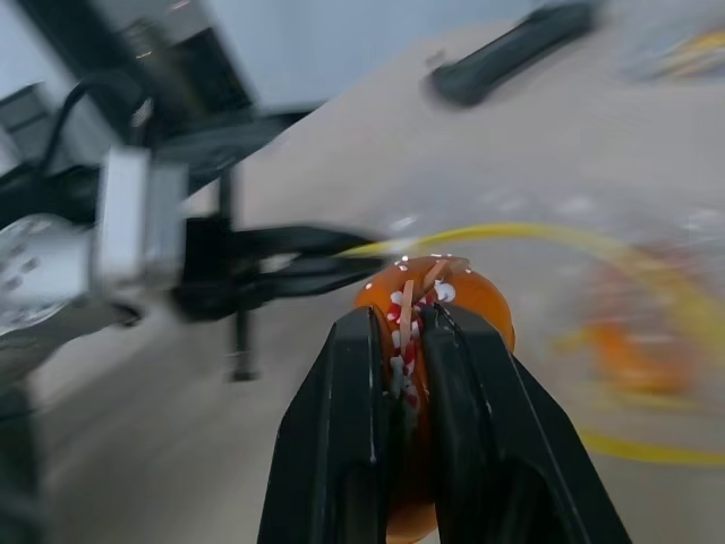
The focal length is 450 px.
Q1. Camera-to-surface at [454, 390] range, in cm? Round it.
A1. 6 cm

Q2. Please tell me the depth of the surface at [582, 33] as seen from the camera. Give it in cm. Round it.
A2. 50 cm

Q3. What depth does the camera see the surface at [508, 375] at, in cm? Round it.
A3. 7 cm

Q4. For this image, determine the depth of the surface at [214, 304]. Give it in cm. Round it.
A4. 23 cm

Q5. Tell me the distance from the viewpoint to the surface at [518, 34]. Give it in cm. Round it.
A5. 48 cm

